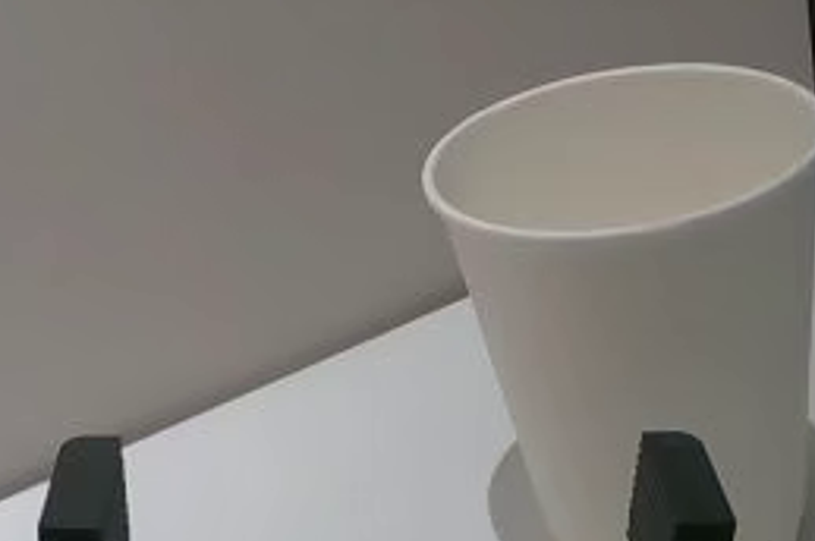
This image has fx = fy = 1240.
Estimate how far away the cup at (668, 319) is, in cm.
26.9
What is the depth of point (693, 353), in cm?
25.6
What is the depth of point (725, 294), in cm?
25.0
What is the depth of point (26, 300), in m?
0.40
